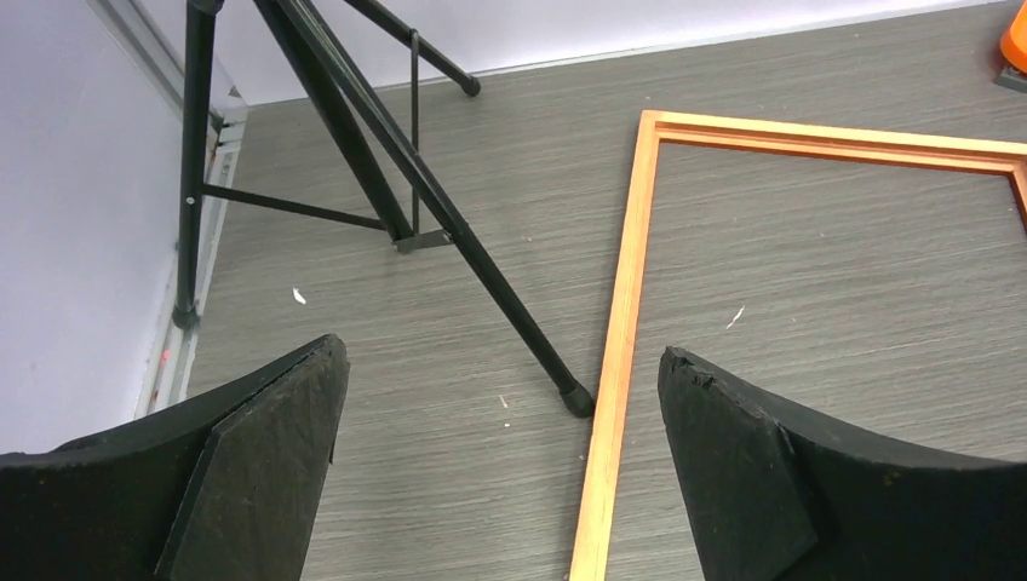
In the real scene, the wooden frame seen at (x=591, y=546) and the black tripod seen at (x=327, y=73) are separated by thirty-one centimetres, point to point.
